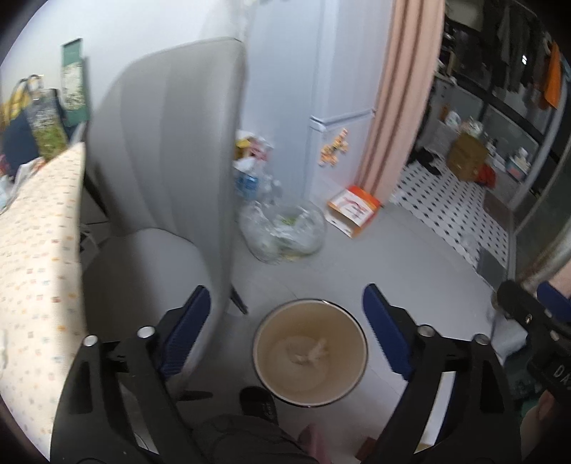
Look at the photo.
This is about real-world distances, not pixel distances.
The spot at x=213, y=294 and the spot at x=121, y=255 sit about 11.9 in from each other.
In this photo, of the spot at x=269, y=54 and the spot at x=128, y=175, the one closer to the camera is the spot at x=128, y=175.
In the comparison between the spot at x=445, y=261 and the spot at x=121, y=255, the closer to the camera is the spot at x=121, y=255.
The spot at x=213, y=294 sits 17.2 in from the camera.
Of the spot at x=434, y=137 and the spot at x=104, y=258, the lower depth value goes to the spot at x=104, y=258.
